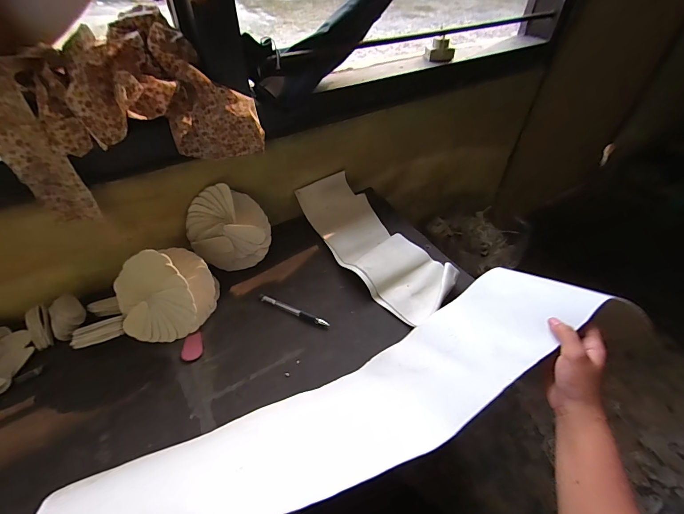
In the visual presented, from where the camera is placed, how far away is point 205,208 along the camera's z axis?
0.591 meters

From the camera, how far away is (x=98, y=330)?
50.8cm

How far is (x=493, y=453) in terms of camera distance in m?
0.807

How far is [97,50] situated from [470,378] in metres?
0.593

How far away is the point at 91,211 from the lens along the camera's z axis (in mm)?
495

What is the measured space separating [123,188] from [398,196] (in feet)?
1.960

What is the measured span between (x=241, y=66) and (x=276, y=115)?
0.314 ft

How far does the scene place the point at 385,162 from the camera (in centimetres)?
78.7

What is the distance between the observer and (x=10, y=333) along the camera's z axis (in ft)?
1.694

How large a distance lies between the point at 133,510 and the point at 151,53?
519 millimetres

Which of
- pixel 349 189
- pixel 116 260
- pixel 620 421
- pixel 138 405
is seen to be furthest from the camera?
pixel 620 421

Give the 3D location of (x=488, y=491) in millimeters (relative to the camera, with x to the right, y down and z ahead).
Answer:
(327, 523, 760)

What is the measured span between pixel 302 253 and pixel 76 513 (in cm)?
45.0

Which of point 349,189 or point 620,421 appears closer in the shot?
point 349,189

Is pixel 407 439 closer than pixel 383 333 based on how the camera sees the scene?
Yes

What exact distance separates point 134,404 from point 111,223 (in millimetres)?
278

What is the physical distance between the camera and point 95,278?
57.1 cm

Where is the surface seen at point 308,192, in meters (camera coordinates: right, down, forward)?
(-0.068, -0.132, 0.698)

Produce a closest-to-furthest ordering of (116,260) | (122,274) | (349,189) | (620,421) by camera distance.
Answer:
(122,274), (116,260), (349,189), (620,421)

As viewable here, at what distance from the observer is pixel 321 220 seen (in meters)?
0.690

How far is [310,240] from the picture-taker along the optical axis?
2.188 ft

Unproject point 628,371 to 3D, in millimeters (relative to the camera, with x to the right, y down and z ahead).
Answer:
(843, 338, 1001)

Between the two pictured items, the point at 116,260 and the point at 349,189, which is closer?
the point at 116,260
